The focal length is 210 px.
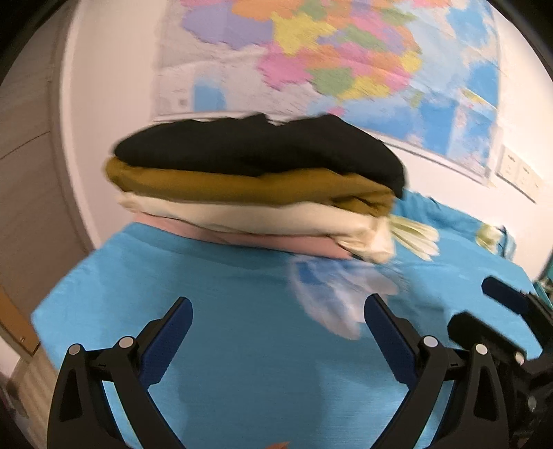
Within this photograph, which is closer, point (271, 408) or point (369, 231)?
point (271, 408)

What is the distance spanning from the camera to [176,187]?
0.243 metres

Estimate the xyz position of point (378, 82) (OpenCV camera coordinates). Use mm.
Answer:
(213, -327, 314)

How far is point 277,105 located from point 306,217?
32.3 centimetres

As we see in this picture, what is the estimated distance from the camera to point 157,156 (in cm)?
23.8

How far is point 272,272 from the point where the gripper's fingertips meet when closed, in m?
0.124

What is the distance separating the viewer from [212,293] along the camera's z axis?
0.726 ft

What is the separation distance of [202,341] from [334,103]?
1.561 ft

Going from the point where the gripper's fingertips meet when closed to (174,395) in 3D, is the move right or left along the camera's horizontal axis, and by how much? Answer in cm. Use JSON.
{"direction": "left", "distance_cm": 8.5}

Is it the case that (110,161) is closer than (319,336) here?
No

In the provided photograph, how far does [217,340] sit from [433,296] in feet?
0.944

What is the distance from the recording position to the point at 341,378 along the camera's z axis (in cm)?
15.4

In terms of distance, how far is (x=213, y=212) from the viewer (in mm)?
255

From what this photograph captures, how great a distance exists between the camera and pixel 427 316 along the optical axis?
0.209 meters

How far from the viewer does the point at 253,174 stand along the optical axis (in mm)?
231

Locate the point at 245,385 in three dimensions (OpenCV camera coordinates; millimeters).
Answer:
(-26, 123, 147)

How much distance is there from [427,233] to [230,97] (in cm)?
54.2

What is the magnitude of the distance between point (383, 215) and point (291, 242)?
0.155 metres

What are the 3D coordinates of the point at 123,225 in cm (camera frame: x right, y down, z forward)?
(-75.8, -6.8, 85.7)

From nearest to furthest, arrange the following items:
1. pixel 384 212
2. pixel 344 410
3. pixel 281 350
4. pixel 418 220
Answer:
pixel 344 410 < pixel 281 350 < pixel 384 212 < pixel 418 220

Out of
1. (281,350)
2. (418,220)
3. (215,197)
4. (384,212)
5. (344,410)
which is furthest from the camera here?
(418,220)

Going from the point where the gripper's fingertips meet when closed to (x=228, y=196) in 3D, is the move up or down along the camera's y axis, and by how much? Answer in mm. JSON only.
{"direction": "up", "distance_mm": 84}

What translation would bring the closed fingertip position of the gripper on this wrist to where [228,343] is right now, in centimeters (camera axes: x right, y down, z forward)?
(-4.4, 6.3, 4.7)

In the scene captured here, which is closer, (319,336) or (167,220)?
(319,336)

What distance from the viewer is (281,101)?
1.317 feet

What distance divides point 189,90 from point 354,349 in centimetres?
64.1

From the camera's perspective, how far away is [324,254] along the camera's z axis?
0.910 ft
